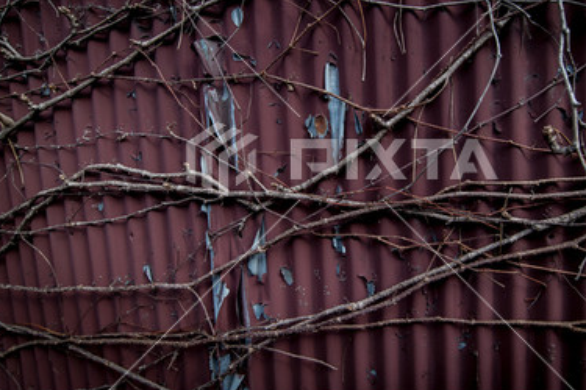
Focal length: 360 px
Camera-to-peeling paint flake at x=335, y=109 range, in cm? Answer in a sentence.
In this image, the depth of the peeling paint flake at x=335, y=109 is roughly 81.1cm.
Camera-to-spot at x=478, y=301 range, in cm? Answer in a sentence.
In this image, the depth of the spot at x=478, y=301 is roughly 79.8cm.
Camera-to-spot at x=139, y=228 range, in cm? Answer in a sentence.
In this image, the depth of the spot at x=139, y=228 is roughly 90.1cm.
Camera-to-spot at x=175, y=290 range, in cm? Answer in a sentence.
In this image, the depth of the spot at x=175, y=290 is roughly 88.7cm.
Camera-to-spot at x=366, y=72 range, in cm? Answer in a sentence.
In this image, the depth of the spot at x=366, y=72 is roughly 80.3cm.
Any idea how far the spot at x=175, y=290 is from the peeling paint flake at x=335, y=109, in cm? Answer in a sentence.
The distance of the spot at x=175, y=290 from the peeling paint flake at x=335, y=109 is about 58.4cm.
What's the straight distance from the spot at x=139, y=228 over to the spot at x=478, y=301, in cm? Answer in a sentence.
The Euclidean distance from the spot at x=139, y=228 to the spot at x=478, y=301 measures 81.9cm.
